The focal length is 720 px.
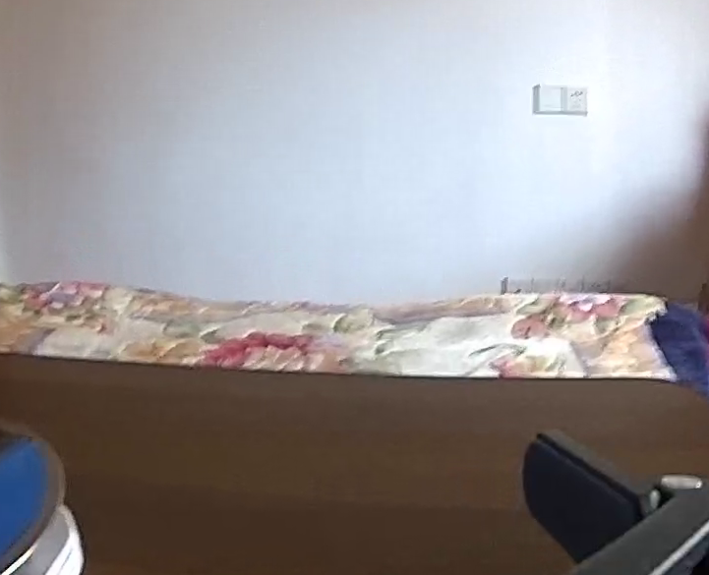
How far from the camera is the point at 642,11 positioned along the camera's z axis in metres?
1.976

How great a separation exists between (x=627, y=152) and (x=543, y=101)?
12.00 inches

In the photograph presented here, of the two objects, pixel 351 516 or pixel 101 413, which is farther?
pixel 101 413

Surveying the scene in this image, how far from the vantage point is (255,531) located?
358 mm

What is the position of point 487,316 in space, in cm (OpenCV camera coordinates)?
(26.4, 5.9, 144.2)

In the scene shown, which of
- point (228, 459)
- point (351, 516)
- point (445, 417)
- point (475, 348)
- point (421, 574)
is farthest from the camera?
point (475, 348)

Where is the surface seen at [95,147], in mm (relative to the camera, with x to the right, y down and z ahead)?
(-830, -452, 2232)

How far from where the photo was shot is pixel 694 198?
209.9cm

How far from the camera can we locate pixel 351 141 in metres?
2.162

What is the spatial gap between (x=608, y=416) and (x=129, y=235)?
2055mm

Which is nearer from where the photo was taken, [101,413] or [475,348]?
[101,413]

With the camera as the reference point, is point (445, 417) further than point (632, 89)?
No

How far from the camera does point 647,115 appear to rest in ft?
6.745

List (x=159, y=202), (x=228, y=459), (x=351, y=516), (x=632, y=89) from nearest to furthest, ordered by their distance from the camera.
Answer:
(x=351, y=516), (x=228, y=459), (x=632, y=89), (x=159, y=202)

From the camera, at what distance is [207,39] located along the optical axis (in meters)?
2.113

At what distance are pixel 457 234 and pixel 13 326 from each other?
135.2 centimetres

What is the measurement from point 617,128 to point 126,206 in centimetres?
155.8

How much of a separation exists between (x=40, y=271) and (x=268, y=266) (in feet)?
2.666

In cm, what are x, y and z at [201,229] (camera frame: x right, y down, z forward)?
(-48.2, -18.3, 227.4)

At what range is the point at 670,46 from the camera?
1.992m

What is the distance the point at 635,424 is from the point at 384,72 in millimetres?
1792

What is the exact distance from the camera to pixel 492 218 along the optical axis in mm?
2184

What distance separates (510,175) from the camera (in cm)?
214.4
